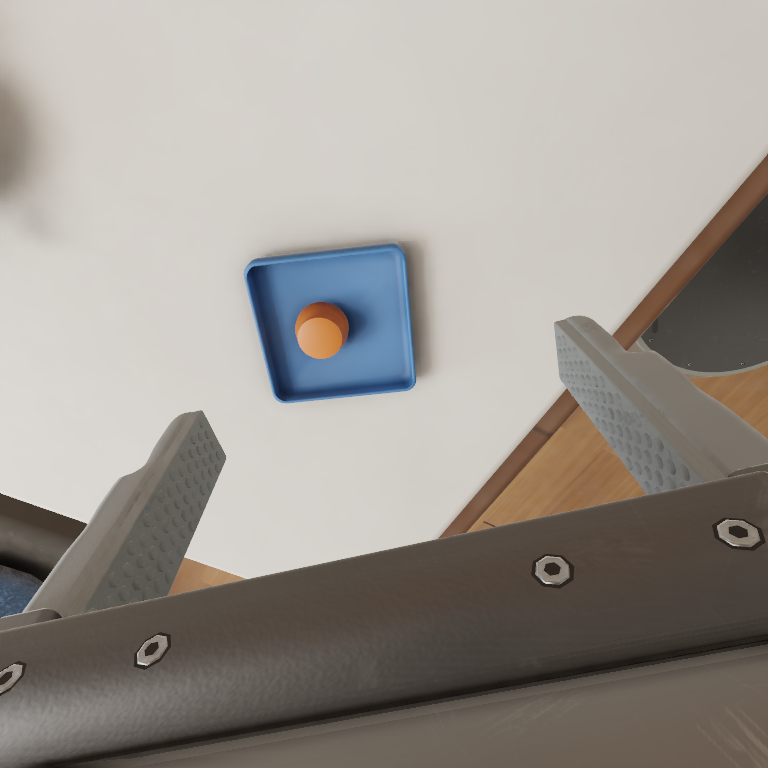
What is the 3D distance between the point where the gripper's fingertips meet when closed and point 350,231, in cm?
23.8

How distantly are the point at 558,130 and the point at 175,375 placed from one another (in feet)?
1.147

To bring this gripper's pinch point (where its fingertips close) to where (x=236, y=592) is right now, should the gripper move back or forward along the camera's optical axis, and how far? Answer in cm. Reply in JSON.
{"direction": "back", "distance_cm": 8.7}

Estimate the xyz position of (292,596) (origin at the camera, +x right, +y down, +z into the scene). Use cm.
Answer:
(-1.2, 2.8, 6.3)

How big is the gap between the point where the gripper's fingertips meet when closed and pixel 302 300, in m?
0.246

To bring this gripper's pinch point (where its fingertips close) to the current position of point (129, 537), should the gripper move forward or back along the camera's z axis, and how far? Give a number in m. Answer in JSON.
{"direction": "back", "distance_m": 0.046}

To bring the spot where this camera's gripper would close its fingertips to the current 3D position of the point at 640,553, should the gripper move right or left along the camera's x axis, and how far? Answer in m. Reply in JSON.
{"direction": "right", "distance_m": 0.031}

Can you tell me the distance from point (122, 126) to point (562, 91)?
293 millimetres

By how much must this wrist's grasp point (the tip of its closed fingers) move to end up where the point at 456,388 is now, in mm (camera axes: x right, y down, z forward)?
(65, 1, 272)

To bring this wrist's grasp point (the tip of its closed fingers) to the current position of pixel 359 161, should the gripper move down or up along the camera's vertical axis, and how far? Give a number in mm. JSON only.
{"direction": "up", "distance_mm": 158}

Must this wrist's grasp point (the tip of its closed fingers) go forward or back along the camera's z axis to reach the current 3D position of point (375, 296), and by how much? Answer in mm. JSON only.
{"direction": "forward", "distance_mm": 227}

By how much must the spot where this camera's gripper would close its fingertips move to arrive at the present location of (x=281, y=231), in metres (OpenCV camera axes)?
(-0.074, -0.116, 0.205)

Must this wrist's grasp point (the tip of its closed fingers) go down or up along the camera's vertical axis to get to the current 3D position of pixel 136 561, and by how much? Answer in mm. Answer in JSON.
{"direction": "down", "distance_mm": 36}

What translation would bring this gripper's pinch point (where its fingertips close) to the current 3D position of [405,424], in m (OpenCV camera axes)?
(0.021, 0.034, 0.289)

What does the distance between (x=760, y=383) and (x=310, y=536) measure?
139.7cm

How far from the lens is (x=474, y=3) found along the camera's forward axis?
0.972ft

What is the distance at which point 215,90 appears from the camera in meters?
0.314

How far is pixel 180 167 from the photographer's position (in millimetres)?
335

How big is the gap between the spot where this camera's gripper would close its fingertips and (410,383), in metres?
0.254

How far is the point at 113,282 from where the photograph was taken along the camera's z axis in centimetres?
37.2
